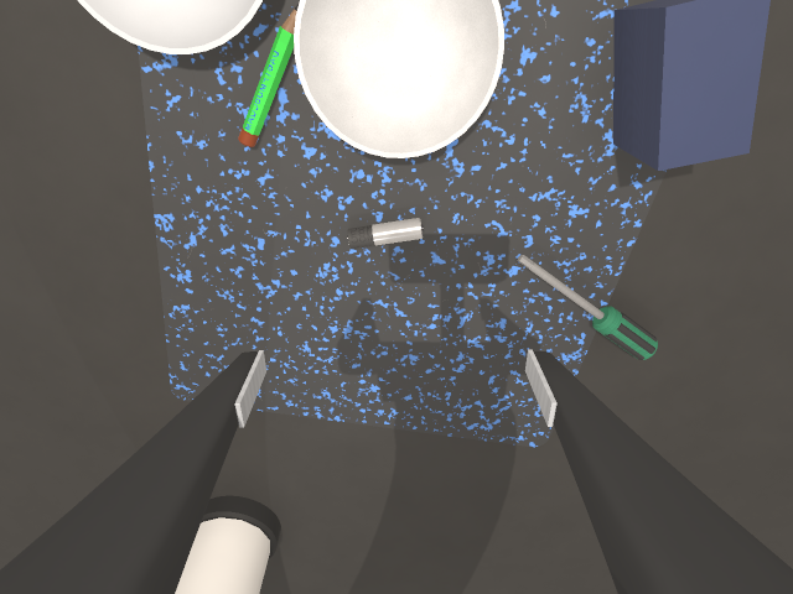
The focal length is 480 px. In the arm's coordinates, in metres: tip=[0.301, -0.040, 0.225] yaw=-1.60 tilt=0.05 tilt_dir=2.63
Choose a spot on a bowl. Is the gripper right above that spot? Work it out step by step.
Bowl: pixel (399, 69)
Where the gripper would land: (403, 163)
Gap right in the picture: about -0.004 m
Gap up in the picture: about 0.056 m
Picture right, in the arm's axes = (cos(yaw), sin(yaw)) = (cos(-1.60), sin(-1.60)) = (-0.029, -1.000)
Picture up, in the arm's axes = (-sin(yaw), cos(yaw)) = (1.000, -0.029)
Move = gap right * picture right + gap up * picture up = -0.004 * (-0.029, -1.000) + 0.056 * (1.000, -0.029) = (0.056, 0.002) m
Target = tip + move = (0.301, -0.040) + (0.056, 0.002) = (0.357, -0.038) m
Length of the move = sqrt(0.056^2 + 0.002^2) = 0.056 m
Lined up (within 0.02 m)? 0.056 >= 0.02, so no
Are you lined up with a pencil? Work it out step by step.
Pencil: pixel (269, 82)
Where the gripper would land: (403, 163)
Gap right in the picture: about -0.079 m
Gap up in the picture: about 0.050 m
Picture right, in the arm's axes = (cos(yaw), sin(yaw)) = (cos(-1.60), sin(-1.60)) = (-0.029, -1.000)
Picture up, in the arm's axes = (-sin(yaw), cos(yaw)) = (1.000, -0.029)
Move = gap right * picture right + gap up * picture up = -0.079 * (-0.029, -1.000) + 0.050 * (1.000, -0.029) = (0.052, 0.078) m
Target = tip + move = (0.301, -0.040) + (0.052, 0.078) = (0.353, 0.038) m
Length of the move = sqrt(0.052^2 + 0.078^2) = 0.094 m
Lined up (within 0.02 m)? 0.094 >= 0.02, so no
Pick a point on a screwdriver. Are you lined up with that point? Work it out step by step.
Screwdriver: pixel (605, 318)
Where the gripper would land: (403, 163)
Gap right in the picture: about 0.146 m
Gap up in the picture: about -0.107 m
Picture right, in the arm's axes = (cos(yaw), sin(yaw)) = (cos(-1.60), sin(-1.60)) = (-0.029, -1.000)
Picture up, in the arm's axes = (-sin(yaw), cos(yaw)) = (1.000, -0.029)
Move = gap right * picture right + gap up * picture up = 0.146 * (-0.029, -1.000) + (-0.107) * (1.000, -0.029) = (-0.111, -0.143) m
Target = tip + move = (0.301, -0.040) + (-0.111, -0.143) = (0.190, -0.183) m
Length of the move = sqrt((-0.111)^2 + (-0.143)^2) = 0.181 m
Lined up (within 0.02 m)? 0.181 >= 0.02, so no
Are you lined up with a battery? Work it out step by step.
Battery: pixel (385, 233)
Where the gripper would land: (403, 163)
Gap right in the picture: about -0.012 m
Gap up in the picture: about -0.043 m
Picture right, in the arm's axes = (cos(yaw), sin(yaw)) = (cos(-1.60), sin(-1.60)) = (-0.029, -1.000)
Picture up, in the arm's axes = (-sin(yaw), cos(yaw)) = (1.000, -0.029)
Move = gap right * picture right + gap up * picture up = -0.012 * (-0.029, -1.000) + (-0.043) * (1.000, -0.029) = (-0.043, 0.013) m
Target = tip + move = (0.301, -0.040) + (-0.043, 0.013) = (0.258, -0.027) m
Length of the move = sqrt((-0.043)^2 + 0.013^2) = 0.045 m
Lined up (within 0.02 m)? 0.045 >= 0.02, so no
